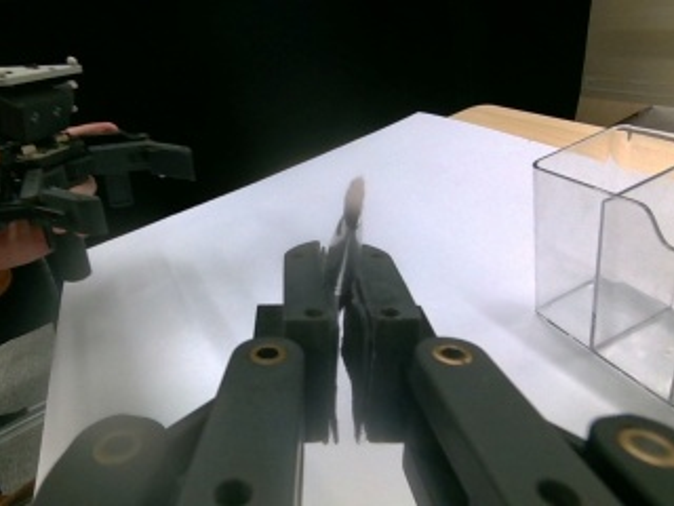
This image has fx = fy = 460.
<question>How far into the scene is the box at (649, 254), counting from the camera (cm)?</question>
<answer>~20 centimetres</answer>
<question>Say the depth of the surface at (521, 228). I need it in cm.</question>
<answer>~37 centimetres</answer>
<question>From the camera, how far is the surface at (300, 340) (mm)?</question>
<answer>~77 millimetres</answer>
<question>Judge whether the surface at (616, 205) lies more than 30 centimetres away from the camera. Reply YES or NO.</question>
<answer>NO</answer>
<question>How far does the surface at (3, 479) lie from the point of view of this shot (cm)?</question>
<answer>~106 centimetres</answer>
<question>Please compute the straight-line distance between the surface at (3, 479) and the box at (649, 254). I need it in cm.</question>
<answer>~141 centimetres</answer>
